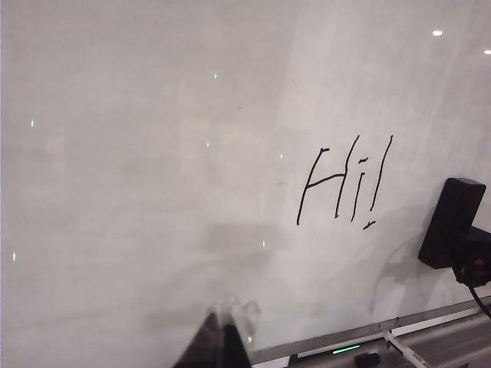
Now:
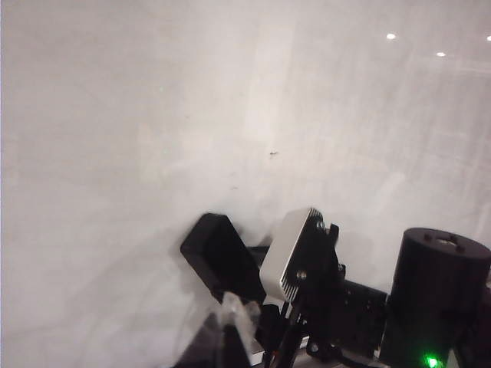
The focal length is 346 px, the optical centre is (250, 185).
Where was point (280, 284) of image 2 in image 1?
moved
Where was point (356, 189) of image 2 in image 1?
[409, 192]
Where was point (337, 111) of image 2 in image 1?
[394, 106]
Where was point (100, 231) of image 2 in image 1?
[141, 223]
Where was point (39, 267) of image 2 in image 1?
[81, 256]
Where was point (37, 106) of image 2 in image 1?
[84, 93]
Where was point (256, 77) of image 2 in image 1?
[308, 66]
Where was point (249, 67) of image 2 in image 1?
[301, 55]
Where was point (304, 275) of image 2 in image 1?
moved
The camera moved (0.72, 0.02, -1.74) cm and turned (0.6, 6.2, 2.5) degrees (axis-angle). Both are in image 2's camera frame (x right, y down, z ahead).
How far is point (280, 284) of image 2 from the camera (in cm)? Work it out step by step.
Match in image 1: it moved, so can't triangulate
Depth by eye ≈ 24.5 cm
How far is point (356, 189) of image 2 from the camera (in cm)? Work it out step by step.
Match in image 1: (409, 192)
Lens distortion: small
With the camera's turn undone = (409, 192) rotated by (-0.6, -6.2, -2.5) degrees = (366, 189)
Shift in x = 366 - 356 = 10 px
Pixels from centre = 366 - 250 = 116 px
Depth = (focal length · move right - pixels from centre · move ahead) / shift = (346 · 0.72 - 116 · (-1.74)) / 10 = (249.12 - (-201.84)) / 10 = 450.96 / 10 = 45.1 cm
